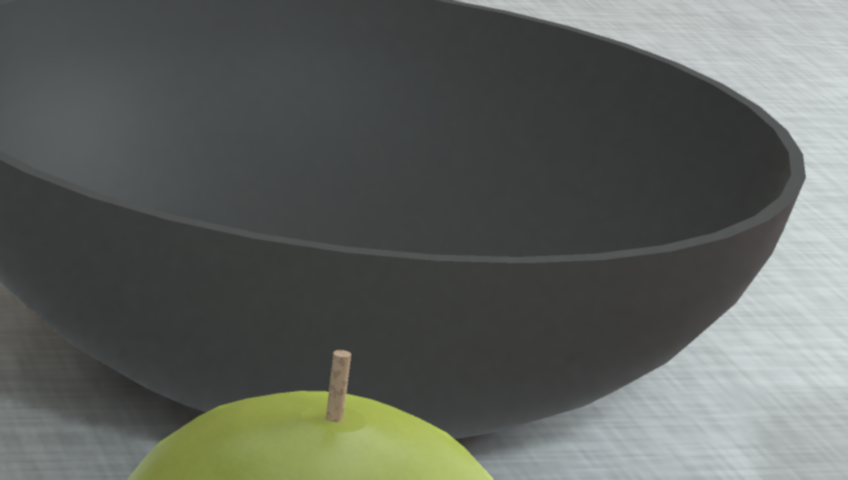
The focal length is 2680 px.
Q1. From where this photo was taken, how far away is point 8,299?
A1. Around 579mm.

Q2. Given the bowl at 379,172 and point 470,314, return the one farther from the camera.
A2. The bowl at 379,172, I'd say.

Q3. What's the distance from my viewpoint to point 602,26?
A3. Close to 859mm.

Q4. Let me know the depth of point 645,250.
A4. Point 645,250 sits about 484mm away.

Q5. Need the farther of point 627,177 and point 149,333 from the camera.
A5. Point 627,177 is further.

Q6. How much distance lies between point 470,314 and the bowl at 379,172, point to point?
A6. Just about 158mm.

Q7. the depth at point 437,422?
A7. The depth is 503mm.

